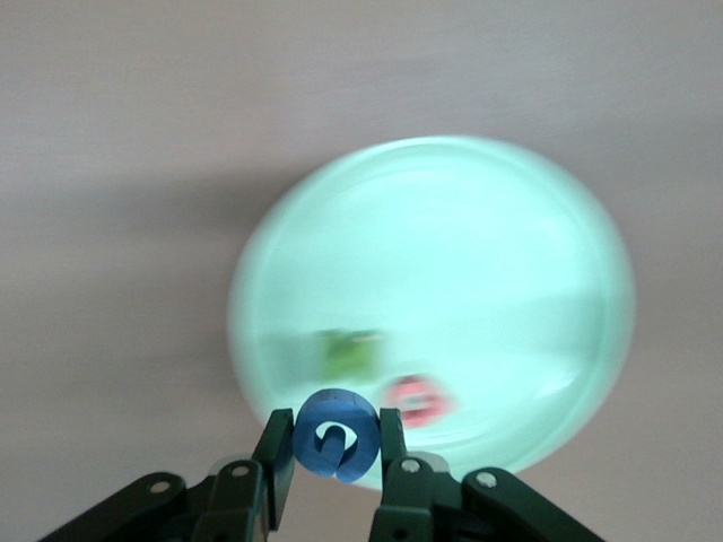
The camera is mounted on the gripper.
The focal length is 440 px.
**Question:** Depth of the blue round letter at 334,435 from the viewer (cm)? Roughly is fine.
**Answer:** 15 centimetres

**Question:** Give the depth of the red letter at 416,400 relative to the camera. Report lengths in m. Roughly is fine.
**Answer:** 0.26 metres

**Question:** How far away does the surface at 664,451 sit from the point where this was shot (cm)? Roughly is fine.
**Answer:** 27 centimetres

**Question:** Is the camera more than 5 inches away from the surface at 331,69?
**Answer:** Yes

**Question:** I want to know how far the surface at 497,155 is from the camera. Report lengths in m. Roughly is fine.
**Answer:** 0.21 metres

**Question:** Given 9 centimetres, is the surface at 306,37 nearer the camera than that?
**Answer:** No

